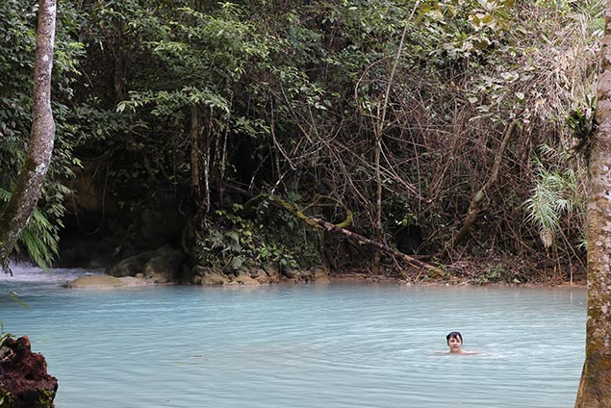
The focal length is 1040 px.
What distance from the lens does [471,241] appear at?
2071 cm

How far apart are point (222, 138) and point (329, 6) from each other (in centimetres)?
363

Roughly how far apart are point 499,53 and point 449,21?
3.53 ft

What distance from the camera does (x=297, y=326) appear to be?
40.7 feet

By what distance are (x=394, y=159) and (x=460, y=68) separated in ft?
7.30

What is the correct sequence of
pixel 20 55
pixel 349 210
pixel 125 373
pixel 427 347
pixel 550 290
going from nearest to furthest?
1. pixel 125 373
2. pixel 427 347
3. pixel 20 55
4. pixel 550 290
5. pixel 349 210

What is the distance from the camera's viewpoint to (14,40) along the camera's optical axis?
13.4 m

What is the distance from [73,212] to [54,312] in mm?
8127

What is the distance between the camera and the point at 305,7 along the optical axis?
19.7 meters

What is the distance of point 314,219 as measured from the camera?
20.5m

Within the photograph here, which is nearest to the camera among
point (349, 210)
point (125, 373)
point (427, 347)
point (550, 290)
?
point (125, 373)

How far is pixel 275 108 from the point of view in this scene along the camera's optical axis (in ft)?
66.5

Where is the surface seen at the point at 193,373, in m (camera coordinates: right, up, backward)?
(-0.93, -1.42, -8.64)

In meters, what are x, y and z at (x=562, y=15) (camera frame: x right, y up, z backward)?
(3.84, 2.81, -15.76)

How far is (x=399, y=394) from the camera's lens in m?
7.72

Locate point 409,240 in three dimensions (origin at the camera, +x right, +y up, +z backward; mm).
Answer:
(2183, -760, -21919)

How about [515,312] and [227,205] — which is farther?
[227,205]

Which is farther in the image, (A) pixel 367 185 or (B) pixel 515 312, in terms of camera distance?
(A) pixel 367 185

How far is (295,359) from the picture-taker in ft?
31.5

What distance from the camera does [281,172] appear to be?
21154 millimetres

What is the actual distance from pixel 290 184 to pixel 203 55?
4.22m

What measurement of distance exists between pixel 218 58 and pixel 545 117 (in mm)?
5569

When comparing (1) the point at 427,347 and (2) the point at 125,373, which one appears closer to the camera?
(2) the point at 125,373
